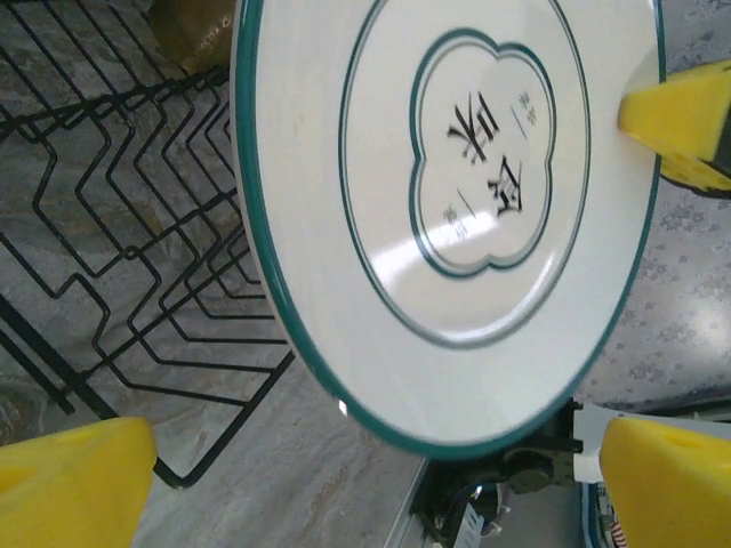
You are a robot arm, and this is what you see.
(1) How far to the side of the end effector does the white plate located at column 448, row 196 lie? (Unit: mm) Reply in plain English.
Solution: 22 mm right or so.
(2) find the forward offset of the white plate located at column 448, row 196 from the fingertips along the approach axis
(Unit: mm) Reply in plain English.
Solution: 66 mm along the approach axis.
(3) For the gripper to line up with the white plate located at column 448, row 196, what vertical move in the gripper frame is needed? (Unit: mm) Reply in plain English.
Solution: You need 34 mm up.
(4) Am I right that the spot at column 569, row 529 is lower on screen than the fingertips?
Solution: Yes.
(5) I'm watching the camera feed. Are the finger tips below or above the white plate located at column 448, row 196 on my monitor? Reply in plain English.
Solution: In the camera image, the finger tips are below the white plate located at column 448, row 196.
